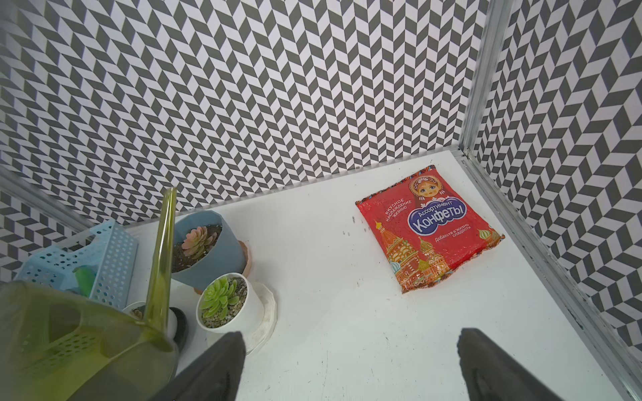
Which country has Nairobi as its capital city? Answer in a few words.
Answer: Kenya
gripper to the green succulent at [221, 302]: go left or go right?
Answer: left
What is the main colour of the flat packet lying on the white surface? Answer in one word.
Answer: Red
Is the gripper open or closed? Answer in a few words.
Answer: It is open
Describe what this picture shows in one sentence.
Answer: A white tabletop enclosed by walls with a black, white and grey geometric pattern holds a red candy packet, potted succulents, a light blue plastic basket and a translucent yellow-green object, with dark gripper fingers at the bottom edge.
